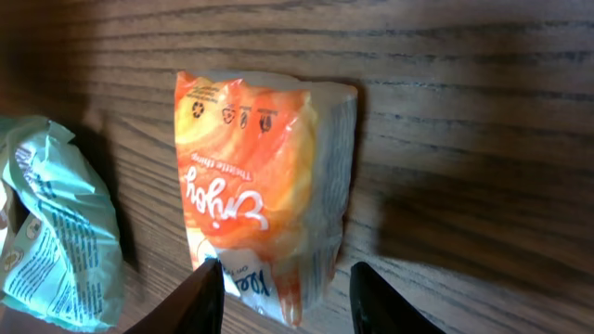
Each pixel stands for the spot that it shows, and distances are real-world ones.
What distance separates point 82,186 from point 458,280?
0.549 feet

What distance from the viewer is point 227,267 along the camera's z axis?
9.0 centimetres

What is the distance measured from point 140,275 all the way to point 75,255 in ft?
0.14

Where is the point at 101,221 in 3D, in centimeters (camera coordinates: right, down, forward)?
(-10.0, 2.9, 15.6)

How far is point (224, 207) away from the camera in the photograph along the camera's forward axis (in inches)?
3.35

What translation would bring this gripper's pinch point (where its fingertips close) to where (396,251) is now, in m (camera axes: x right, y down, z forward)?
(0.034, -0.006, 0.006)

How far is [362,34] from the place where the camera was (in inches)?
3.41

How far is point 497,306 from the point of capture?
9.0cm

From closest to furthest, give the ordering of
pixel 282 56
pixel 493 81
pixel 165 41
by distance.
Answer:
1. pixel 493 81
2. pixel 282 56
3. pixel 165 41

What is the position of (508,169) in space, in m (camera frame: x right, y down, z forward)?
(0.057, 0.001, 0.079)

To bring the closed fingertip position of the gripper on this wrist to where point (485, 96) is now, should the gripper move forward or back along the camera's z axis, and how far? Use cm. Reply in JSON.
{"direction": "back", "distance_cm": 1.8}

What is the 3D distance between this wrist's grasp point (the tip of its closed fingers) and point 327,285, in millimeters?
14

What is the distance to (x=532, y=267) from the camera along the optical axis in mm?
83

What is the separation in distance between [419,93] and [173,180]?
11.3 cm

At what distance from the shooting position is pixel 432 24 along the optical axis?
0.08 m

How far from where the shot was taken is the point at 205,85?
8.7 cm

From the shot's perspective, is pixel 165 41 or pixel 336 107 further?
pixel 165 41

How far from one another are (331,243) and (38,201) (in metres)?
0.14

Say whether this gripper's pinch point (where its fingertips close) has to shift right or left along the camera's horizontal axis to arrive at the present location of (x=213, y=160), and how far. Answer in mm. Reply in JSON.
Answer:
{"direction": "left", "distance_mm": 23}

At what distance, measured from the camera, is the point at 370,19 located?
84 millimetres

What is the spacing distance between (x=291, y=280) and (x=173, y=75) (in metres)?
0.09

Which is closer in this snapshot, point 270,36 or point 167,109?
point 270,36

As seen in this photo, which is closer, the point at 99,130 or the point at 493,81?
the point at 493,81

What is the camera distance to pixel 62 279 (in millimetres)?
158

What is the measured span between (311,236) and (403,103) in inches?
1.82

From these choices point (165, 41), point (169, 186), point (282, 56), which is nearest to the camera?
point (282, 56)

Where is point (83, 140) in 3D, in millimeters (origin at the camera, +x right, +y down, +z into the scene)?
(-119, -14, 169)
